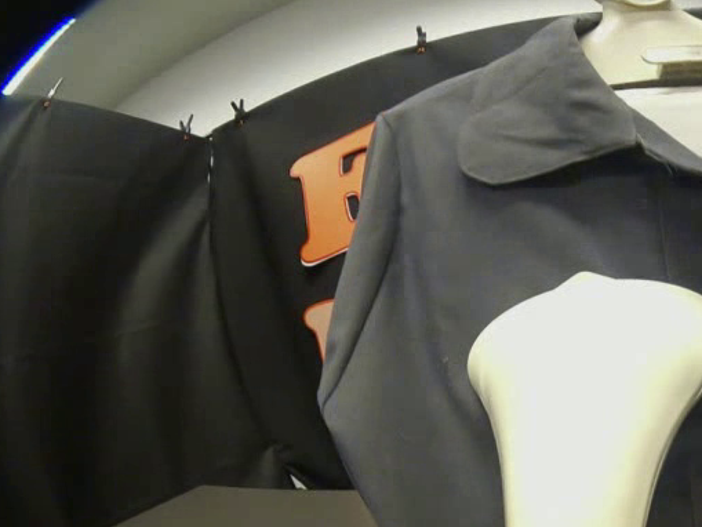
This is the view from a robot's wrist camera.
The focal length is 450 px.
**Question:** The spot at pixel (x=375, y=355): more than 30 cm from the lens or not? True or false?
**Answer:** false

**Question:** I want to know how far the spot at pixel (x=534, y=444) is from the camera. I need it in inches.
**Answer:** Estimated at 3.8 in.

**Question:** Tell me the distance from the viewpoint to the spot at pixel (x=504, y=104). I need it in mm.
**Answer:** The depth is 233 mm.

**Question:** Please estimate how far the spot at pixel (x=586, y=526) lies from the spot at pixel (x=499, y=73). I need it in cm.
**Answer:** It's about 26.8 cm.

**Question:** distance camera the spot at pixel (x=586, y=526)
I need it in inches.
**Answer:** 3.0 in.

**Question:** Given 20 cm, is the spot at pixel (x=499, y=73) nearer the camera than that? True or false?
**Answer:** false

